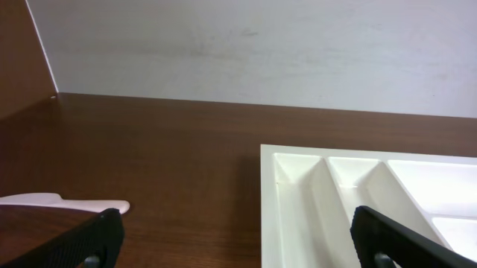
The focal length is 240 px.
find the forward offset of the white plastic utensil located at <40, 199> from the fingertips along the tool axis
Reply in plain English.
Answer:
In the pointing direction, the distance still to close between the jaws and the white plastic utensil located at <40, 199> is 17.8cm.
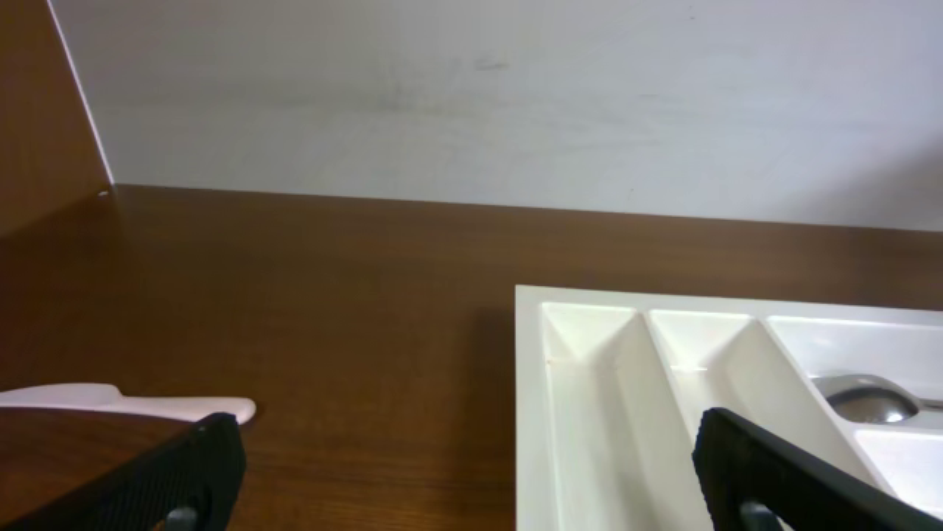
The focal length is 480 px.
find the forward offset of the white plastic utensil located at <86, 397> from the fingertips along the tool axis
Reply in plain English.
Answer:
In the pointing direction, the distance still to close between the jaws and the white plastic utensil located at <86, 397> is 17.7cm.
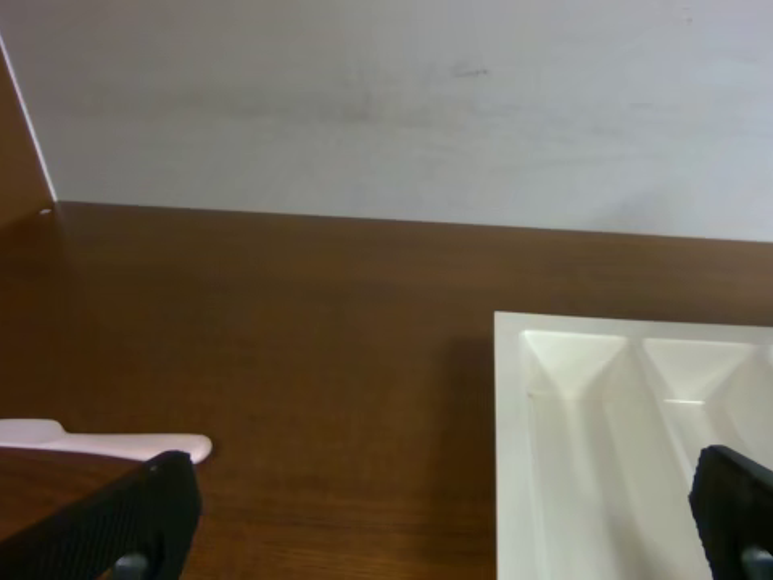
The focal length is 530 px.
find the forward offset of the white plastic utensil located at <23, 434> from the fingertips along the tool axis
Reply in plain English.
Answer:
In the pointing direction, the distance still to close between the jaws and the white plastic utensil located at <23, 434> is 17.7cm.
